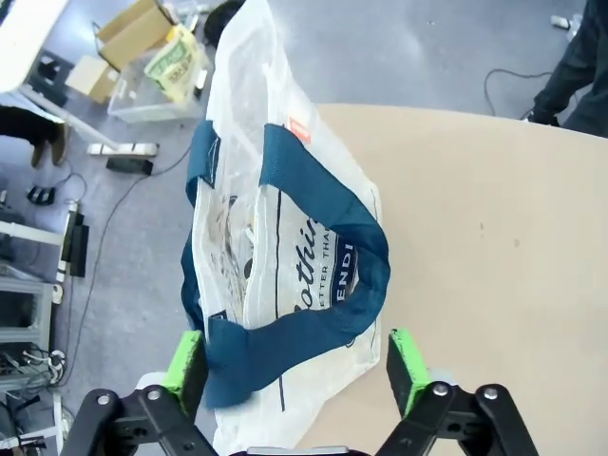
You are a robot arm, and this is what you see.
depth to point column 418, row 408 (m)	0.08
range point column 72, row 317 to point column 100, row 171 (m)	0.84
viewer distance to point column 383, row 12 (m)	1.55
